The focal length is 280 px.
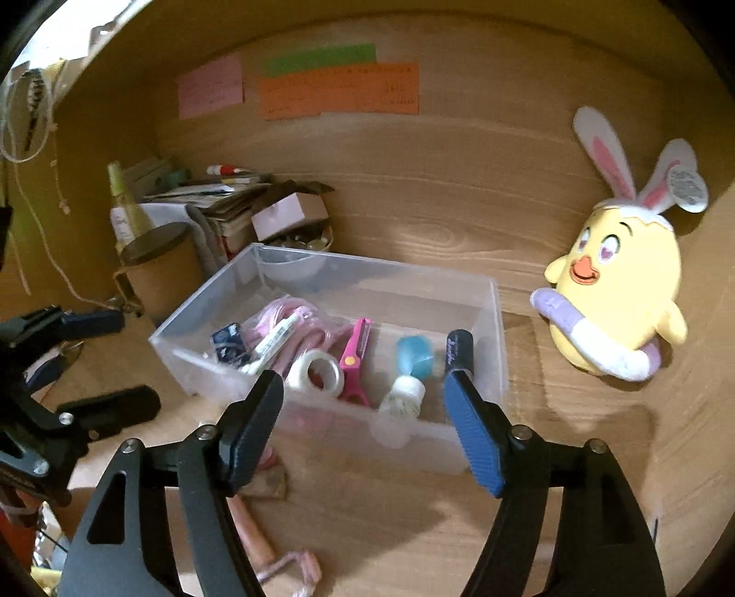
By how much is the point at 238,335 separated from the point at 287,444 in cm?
9.8

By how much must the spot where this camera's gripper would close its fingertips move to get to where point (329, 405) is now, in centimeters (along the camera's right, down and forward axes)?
(-1.9, 1.9, 1.9)

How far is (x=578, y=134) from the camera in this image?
0.20 meters

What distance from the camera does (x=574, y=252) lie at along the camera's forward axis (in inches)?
9.14

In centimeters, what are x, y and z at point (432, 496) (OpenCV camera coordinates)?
(4.9, 13.5, 16.3)

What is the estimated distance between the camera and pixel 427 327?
0.965ft

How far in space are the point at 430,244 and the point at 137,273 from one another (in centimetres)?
35.3

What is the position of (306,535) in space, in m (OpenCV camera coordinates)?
(-0.038, 0.155, 0.141)

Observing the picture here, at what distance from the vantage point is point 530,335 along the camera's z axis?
0.28 metres

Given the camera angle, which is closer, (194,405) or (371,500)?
(371,500)

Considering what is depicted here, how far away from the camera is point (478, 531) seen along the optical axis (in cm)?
13.6

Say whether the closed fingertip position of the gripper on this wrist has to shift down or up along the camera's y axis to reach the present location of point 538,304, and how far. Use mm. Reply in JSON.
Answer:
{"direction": "up", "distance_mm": 37}

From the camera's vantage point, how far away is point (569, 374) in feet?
0.77

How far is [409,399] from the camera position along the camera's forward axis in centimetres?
19.9

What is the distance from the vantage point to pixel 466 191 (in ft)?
0.99

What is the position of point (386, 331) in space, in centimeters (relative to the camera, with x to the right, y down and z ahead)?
(2.5, 2.8, 29.7)

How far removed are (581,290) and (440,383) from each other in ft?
0.53

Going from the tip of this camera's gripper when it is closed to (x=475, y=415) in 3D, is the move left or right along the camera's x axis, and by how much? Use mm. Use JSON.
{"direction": "right", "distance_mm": 36}

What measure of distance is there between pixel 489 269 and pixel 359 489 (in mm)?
303

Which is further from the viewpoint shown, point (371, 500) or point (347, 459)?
point (347, 459)

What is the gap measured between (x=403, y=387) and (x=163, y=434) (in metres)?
0.22

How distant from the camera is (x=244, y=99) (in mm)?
297

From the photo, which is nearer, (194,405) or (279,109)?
(194,405)

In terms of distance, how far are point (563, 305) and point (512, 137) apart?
189 mm

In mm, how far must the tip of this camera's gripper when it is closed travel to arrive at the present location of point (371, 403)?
110

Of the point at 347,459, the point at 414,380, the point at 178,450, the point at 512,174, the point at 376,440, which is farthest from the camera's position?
the point at 512,174

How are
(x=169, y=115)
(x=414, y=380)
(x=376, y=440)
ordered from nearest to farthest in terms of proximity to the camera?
(x=376, y=440)
(x=414, y=380)
(x=169, y=115)
